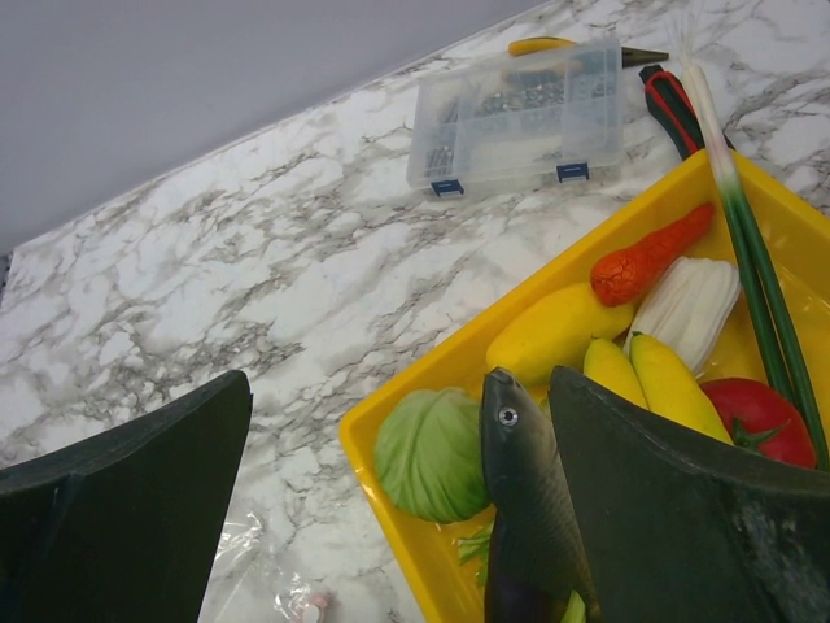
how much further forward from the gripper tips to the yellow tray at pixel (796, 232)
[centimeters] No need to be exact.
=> Around 18 centimeters
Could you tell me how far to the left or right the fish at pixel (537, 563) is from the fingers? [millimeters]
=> Right by 77 millimeters
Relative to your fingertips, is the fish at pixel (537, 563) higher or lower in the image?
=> Lower
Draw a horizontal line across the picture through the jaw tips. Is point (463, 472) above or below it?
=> Below
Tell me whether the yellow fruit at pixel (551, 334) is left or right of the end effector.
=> Right
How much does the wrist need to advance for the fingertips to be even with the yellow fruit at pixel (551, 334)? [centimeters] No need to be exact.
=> Around 15 centimeters
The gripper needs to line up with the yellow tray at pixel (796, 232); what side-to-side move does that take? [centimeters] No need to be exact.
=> Right by 27 centimeters
